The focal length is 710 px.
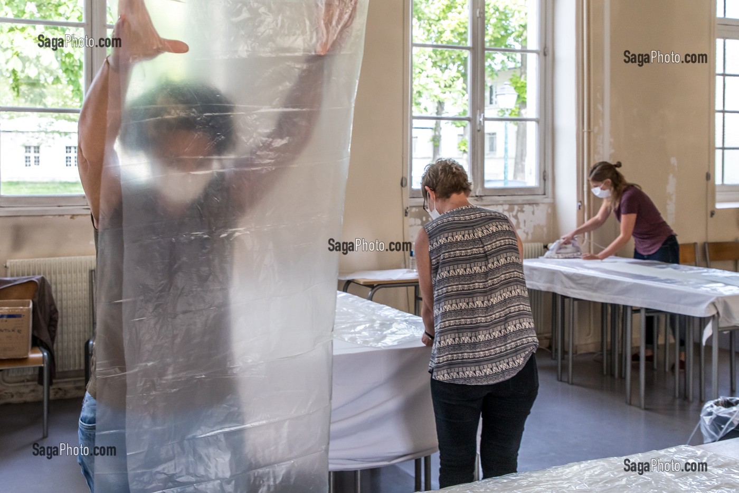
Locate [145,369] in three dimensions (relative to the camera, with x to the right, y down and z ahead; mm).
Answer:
(-343, 188, 1091)

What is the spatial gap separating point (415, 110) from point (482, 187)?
0.77 metres

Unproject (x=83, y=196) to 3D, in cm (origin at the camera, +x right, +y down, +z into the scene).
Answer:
(-162, -28, 403)

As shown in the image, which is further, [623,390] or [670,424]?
[623,390]

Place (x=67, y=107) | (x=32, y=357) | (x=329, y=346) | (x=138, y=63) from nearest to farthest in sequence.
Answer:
1. (x=138, y=63)
2. (x=329, y=346)
3. (x=32, y=357)
4. (x=67, y=107)

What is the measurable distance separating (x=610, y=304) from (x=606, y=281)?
0.99 m

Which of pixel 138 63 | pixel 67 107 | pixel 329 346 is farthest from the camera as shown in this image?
pixel 67 107

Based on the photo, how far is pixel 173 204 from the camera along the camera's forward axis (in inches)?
42.4

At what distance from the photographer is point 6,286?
11.8ft

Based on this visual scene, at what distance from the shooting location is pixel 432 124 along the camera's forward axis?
16.4ft

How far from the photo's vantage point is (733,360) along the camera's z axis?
4102 millimetres

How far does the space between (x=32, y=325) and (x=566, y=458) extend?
2692 millimetres

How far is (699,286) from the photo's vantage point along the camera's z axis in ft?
11.4

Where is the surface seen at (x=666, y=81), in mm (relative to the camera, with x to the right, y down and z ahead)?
(2227, -1235, 5340)

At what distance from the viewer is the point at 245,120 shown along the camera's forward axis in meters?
1.10

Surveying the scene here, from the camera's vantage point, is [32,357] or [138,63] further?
[32,357]

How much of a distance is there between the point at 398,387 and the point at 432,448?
0.23 metres

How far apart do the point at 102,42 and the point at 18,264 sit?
1.28 metres

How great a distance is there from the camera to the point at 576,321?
5.21 m

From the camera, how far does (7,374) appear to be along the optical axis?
3.95 m

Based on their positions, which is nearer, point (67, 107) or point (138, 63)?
point (138, 63)

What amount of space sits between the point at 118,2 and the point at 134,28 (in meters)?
0.05

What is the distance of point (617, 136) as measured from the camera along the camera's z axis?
5.20 m
